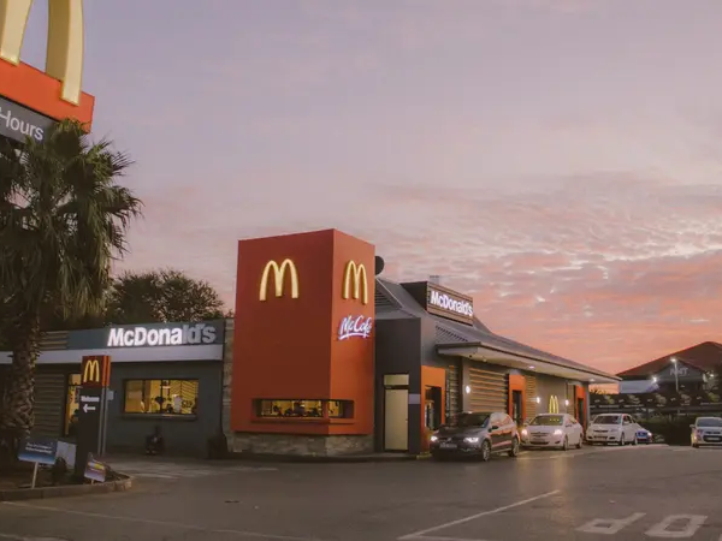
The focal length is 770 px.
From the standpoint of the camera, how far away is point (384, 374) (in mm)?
27998

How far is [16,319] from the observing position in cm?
1657

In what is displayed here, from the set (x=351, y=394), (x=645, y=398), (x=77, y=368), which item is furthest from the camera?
(x=645, y=398)

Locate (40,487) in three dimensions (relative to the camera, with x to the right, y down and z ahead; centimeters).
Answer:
(-577, 391, 1368)

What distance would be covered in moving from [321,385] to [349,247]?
491cm

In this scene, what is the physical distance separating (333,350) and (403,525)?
49.6ft

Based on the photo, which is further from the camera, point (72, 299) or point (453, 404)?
point (453, 404)

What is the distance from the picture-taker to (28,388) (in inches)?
632

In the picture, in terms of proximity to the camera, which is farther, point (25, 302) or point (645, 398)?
point (645, 398)

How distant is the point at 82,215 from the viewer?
16248 millimetres

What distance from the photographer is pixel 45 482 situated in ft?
48.2

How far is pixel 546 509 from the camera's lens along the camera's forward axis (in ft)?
38.9

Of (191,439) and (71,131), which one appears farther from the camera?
(191,439)

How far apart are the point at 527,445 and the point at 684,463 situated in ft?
29.6

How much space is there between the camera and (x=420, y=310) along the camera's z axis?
3257cm

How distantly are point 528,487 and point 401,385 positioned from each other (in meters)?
13.3

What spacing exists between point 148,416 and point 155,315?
37188mm

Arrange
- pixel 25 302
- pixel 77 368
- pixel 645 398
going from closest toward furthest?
pixel 25 302, pixel 77 368, pixel 645 398

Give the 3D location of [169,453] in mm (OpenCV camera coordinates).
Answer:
(-7005, 6700, 27948)

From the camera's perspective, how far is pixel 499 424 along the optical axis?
2606 centimetres

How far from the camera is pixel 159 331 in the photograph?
28954 millimetres

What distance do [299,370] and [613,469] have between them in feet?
33.2

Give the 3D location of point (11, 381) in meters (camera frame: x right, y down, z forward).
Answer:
(-7.36, 2.35, 15.98)
